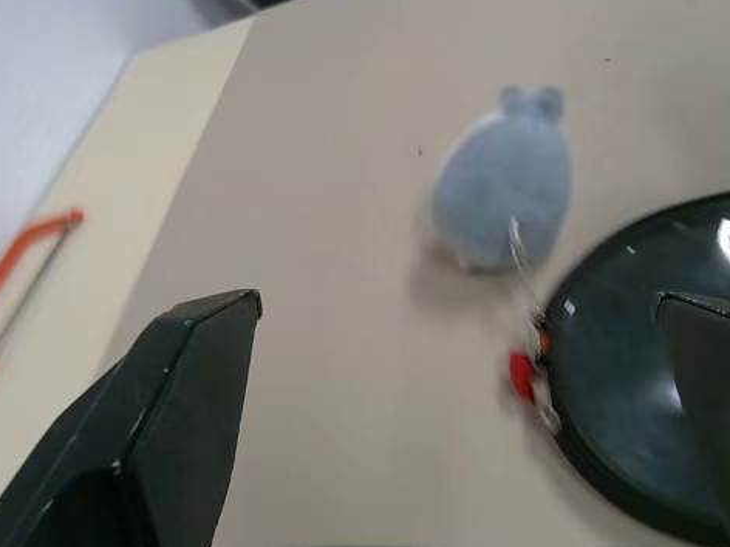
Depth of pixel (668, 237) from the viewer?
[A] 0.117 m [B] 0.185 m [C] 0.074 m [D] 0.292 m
[D] 0.292 m
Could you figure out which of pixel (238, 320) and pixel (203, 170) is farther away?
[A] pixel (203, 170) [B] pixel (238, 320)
[A] pixel (203, 170)
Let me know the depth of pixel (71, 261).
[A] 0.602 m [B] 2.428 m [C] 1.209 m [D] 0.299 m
[A] 0.602 m
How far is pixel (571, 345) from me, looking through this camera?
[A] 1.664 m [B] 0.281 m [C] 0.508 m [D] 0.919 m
[B] 0.281 m
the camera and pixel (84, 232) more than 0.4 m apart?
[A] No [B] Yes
[B] Yes
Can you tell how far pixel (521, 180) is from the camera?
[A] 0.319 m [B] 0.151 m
[A] 0.319 m
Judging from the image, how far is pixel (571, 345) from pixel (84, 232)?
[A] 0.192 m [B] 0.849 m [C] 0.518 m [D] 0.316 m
[C] 0.518 m
